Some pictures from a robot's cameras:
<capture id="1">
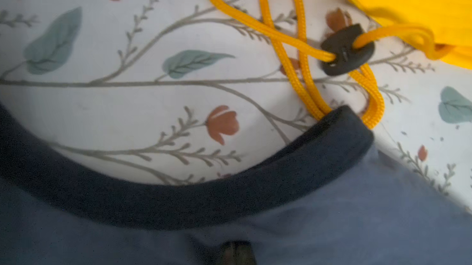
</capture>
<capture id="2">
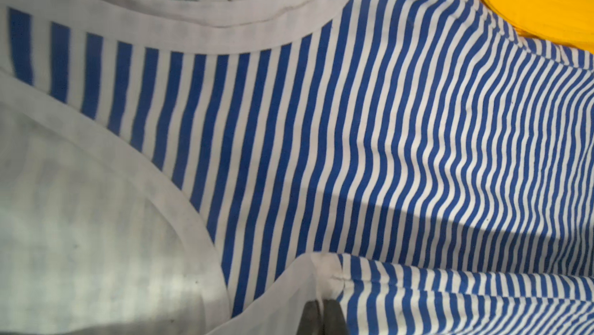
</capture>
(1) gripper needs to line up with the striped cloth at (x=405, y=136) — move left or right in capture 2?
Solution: right
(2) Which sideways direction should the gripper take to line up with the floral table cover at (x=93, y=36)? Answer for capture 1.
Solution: left
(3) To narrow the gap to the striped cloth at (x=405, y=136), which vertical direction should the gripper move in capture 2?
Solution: up
